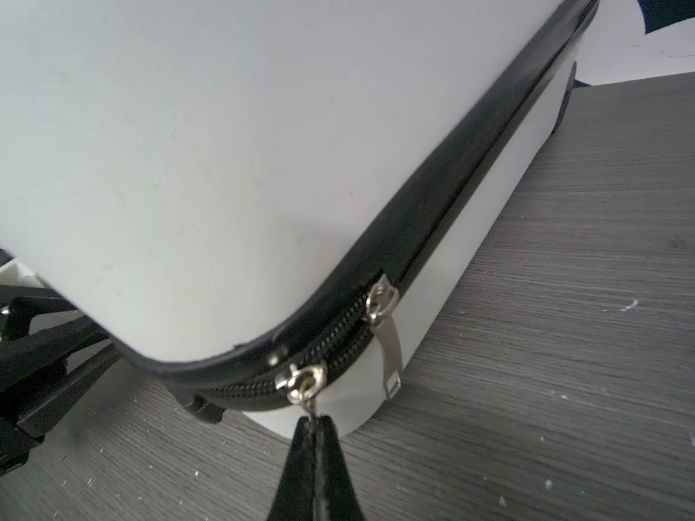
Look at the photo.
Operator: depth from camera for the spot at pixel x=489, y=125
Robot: 12.8 cm.
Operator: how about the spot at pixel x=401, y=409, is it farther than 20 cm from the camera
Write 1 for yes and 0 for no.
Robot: 0
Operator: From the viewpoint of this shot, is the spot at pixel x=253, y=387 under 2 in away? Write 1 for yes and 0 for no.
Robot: 0
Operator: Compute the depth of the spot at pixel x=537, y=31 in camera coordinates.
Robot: 15.2 cm.
